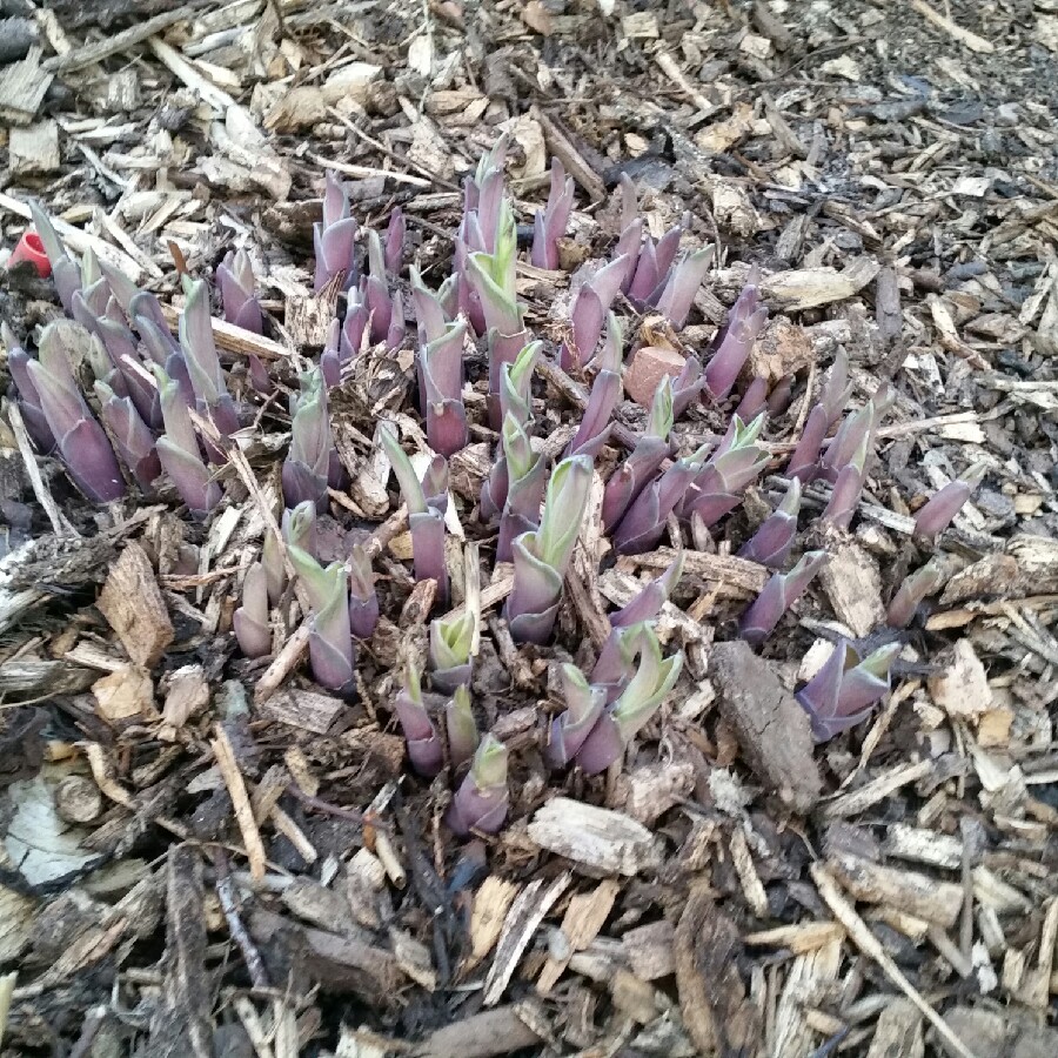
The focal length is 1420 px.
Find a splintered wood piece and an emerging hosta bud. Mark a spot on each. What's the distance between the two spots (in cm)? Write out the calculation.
Splintered wood piece: pixel (767, 724), depth ≈ 54.8 cm
Emerging hosta bud: pixel (500, 303), depth ≈ 59.1 cm
Gap in the image plane ≈ 19.8 cm
Depth gap = 59.1 - 54.8 = 4.3 cm
Distance = √(gap in the image plane² + depth gap²) = √(19.8² + 4.3²) = 20.3 cm
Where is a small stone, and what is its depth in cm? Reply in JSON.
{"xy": [650, 372], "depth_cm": 63.9}
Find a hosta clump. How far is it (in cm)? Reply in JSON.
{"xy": [524, 471], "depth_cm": 54.7}
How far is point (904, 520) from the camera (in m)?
0.63
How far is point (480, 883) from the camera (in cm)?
52.5
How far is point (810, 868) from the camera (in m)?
0.54
